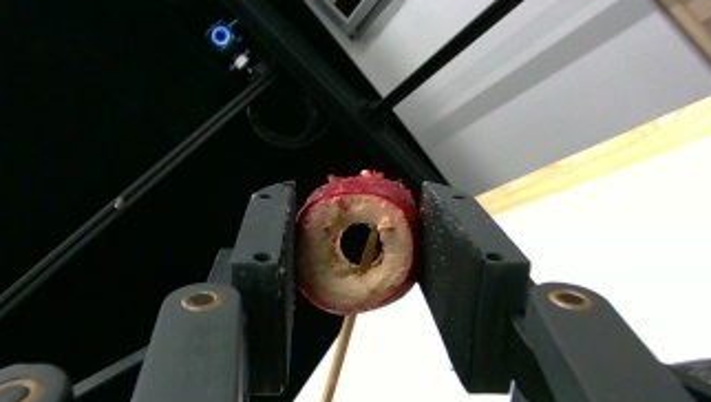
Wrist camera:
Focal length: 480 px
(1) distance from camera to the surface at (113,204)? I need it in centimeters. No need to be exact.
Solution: 120 centimeters
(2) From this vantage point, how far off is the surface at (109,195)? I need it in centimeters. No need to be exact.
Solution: 122 centimeters
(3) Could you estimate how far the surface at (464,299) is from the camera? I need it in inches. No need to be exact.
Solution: 3 inches
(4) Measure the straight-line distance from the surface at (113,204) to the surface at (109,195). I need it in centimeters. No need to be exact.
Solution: 4 centimeters
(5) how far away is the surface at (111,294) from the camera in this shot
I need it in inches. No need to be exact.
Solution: 47 inches
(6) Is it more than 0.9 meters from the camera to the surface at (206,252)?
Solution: Yes
